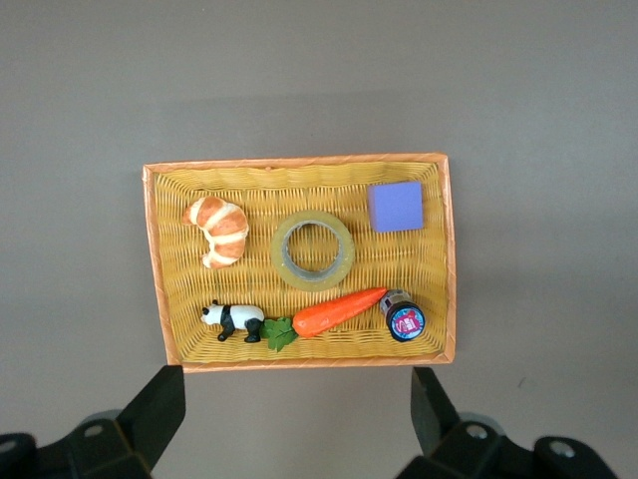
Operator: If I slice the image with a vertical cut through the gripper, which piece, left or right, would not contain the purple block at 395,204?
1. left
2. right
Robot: 1
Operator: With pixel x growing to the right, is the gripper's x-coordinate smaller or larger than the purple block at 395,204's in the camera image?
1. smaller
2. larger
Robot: 1
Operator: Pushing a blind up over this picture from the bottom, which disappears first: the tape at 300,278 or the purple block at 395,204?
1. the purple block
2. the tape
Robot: 2
